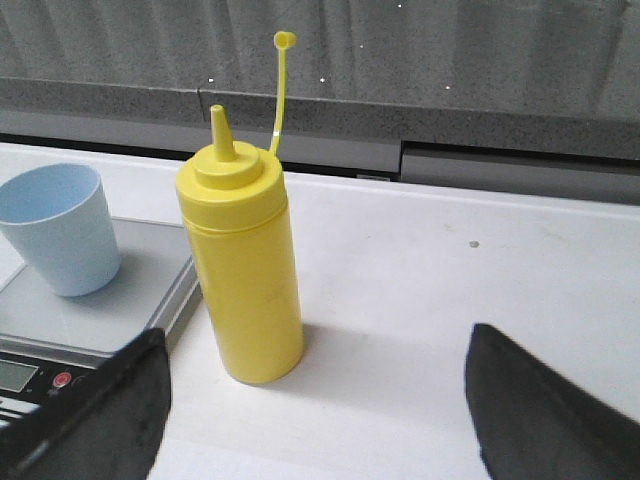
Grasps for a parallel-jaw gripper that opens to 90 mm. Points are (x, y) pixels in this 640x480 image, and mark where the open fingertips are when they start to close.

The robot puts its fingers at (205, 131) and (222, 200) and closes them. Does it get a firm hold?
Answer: Yes

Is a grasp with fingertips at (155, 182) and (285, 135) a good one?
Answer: Yes

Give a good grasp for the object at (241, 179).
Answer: [[156, 176], [293, 146]]

